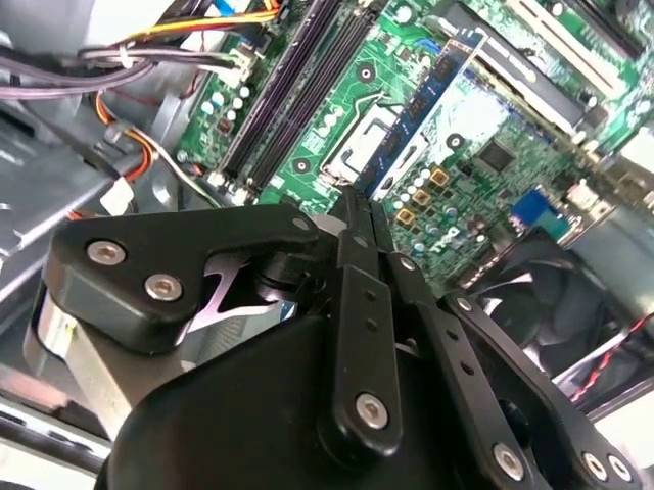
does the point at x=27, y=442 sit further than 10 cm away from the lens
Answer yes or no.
yes
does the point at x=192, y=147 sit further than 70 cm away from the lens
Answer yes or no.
no
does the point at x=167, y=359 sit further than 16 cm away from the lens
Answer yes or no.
no
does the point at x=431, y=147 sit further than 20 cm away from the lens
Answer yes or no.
yes
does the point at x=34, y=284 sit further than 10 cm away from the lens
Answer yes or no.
yes
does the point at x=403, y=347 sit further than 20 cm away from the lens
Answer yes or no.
no
